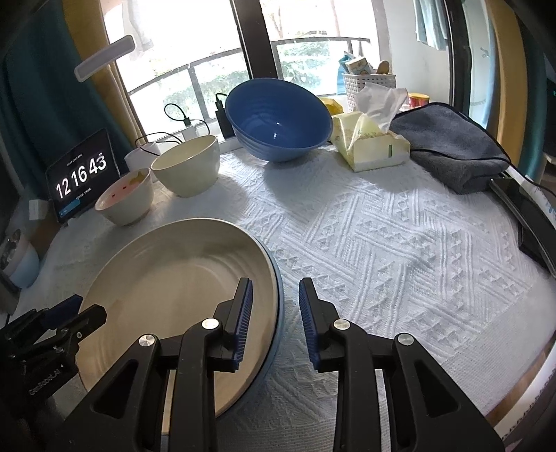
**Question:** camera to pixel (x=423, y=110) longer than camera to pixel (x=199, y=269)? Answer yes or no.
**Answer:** yes

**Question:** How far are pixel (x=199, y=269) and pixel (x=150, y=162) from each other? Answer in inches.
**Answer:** roughly 14.6 inches

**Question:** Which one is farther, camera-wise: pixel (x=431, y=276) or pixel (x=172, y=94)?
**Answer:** pixel (x=172, y=94)

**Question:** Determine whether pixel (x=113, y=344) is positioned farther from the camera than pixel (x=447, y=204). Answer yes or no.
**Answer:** no

